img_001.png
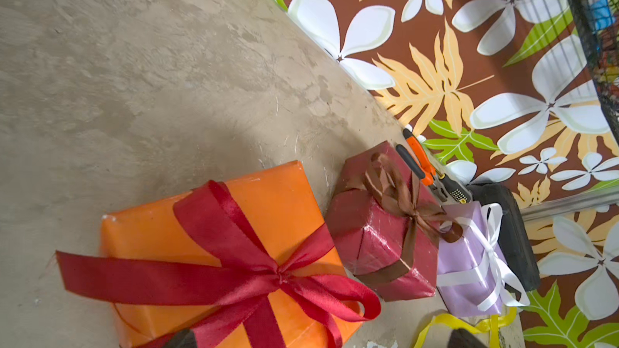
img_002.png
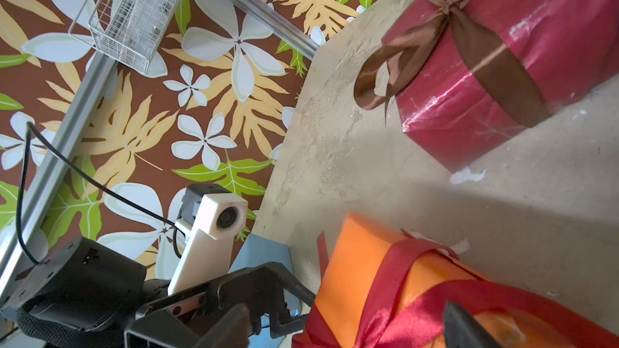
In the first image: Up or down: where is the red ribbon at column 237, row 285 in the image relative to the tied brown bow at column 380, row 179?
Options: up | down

down

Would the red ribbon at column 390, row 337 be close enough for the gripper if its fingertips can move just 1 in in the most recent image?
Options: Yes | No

No

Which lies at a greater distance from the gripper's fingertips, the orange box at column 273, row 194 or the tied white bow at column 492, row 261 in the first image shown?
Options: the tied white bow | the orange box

the tied white bow

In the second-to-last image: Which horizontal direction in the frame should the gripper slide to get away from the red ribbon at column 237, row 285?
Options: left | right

right

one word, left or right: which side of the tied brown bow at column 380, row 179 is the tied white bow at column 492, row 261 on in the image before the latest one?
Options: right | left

right

